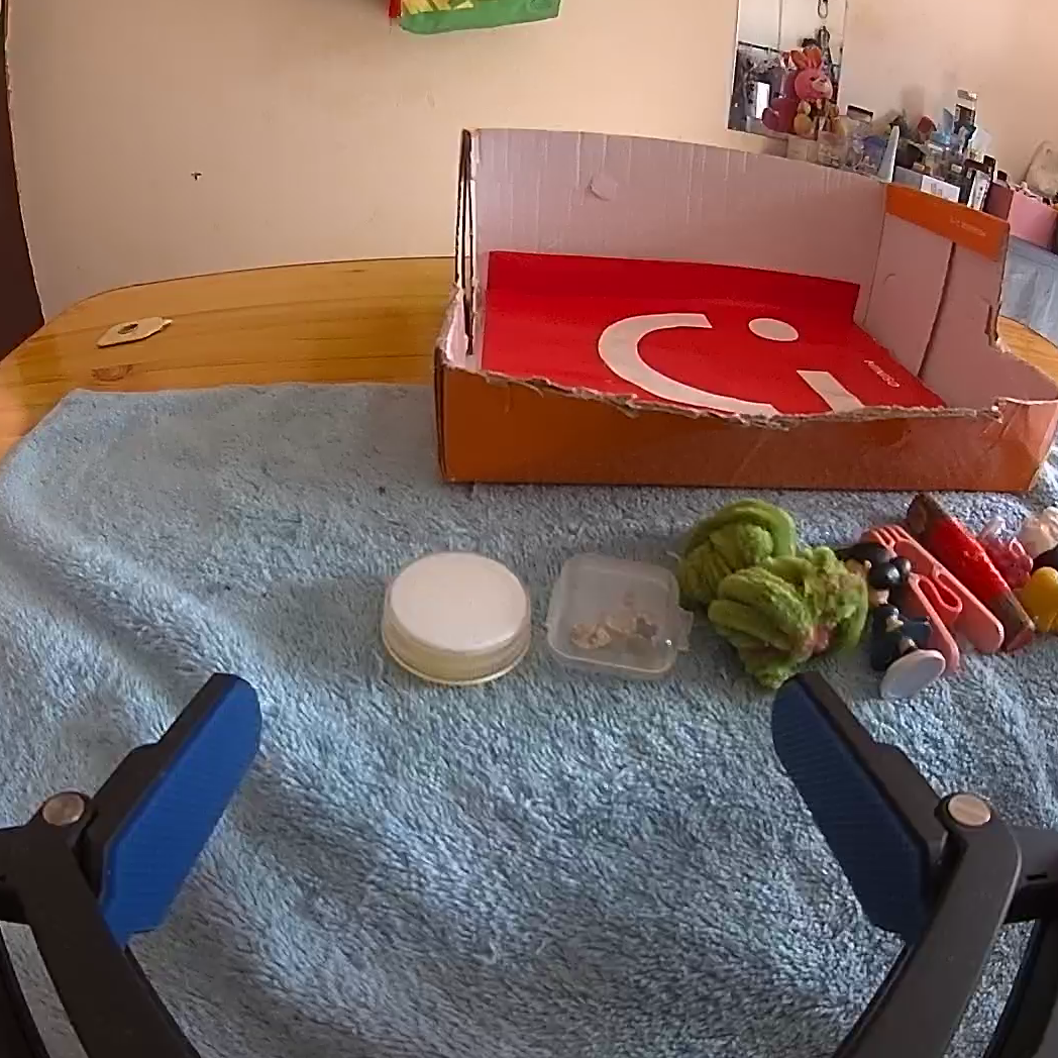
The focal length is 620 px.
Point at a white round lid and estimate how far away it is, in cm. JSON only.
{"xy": [454, 613], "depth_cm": 15.1}
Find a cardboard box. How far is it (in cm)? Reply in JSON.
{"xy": [920, 257], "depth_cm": 29.2}
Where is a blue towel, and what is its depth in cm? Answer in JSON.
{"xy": [550, 886], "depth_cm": 10.6}
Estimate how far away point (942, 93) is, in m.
1.03
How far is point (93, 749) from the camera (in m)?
0.12
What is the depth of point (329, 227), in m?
1.25
